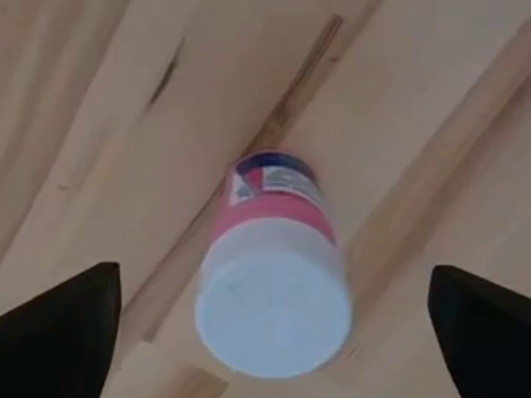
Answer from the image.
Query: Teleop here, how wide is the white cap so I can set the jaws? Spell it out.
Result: Thirty-five millimetres
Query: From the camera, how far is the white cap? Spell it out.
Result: One hundred eighteen millimetres
